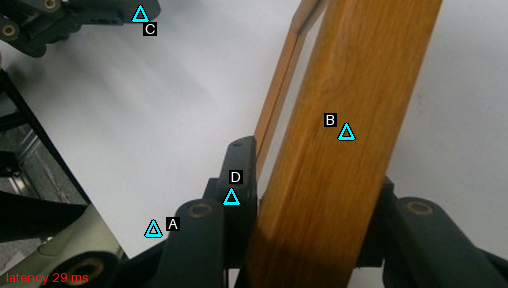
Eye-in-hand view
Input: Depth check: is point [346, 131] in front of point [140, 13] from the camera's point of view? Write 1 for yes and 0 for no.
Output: 1
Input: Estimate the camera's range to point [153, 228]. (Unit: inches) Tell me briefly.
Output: Approximately 8 inches.
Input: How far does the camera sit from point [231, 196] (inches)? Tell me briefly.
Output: 3 inches or so.
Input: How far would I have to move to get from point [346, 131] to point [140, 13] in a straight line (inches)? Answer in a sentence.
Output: My estimate is 6 inches.
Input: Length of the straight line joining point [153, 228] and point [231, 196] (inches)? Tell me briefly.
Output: Looks like 6 inches.
